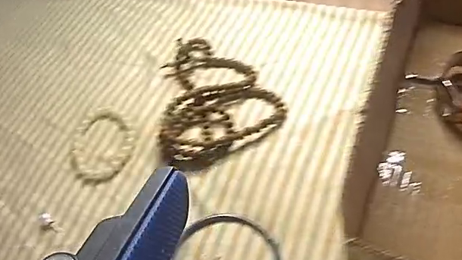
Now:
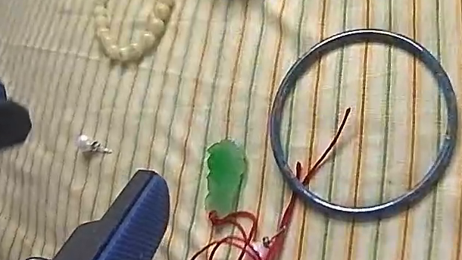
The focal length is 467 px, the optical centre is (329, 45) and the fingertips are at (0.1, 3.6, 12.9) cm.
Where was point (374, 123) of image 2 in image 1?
out of view
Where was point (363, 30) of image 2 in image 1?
[240, 217]
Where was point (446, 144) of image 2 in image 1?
out of view
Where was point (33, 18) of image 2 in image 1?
[24, 115]
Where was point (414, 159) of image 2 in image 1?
out of view
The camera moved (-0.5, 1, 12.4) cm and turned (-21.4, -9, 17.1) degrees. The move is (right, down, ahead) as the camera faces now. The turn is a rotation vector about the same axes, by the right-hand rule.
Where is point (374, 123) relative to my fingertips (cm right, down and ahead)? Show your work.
Match in image 1: out of view, so can't triangulate
Depth ≈ 16.7 cm
Right of the camera = (x - centre x) · depth / focal length = (374 - 329) · 16.7 / 467 = 1.6 cm
Down from the camera = (y - centre y) · depth / focal length = (123 - 45) · 16.7 / 467 = 2.8 cm
From the fingertips = (right, down, depth) - fingertips = (1.6, 2.8, 16.7) - (0.1, 3.6, 12.9) = (1.5, -0.8, 3.8) cm
If I closed now, would that point be between the fingertips? no
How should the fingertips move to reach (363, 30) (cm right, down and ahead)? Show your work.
Match in image 1: (240, 217)
Lens distortion: too large to triangulate
Depth ≈ 18.1 cm
Right of the camera = (x - centre x) · depth / focal length = (363 - 329) · 18.1 / 467 = 1.3 cm
Down from the camera = (y - centre y) · depth / focal length = (30 - 45) · 18.1 / 467 = -0.6 cm
From the fingertips = (right, down, depth) - fingertips = (1.3, -0.6, 18.1) - (0.1, 3.6, 12.9) = (1.2, -4.2, 5.2) cm
If I closed now, would that point be between the fingertips? no
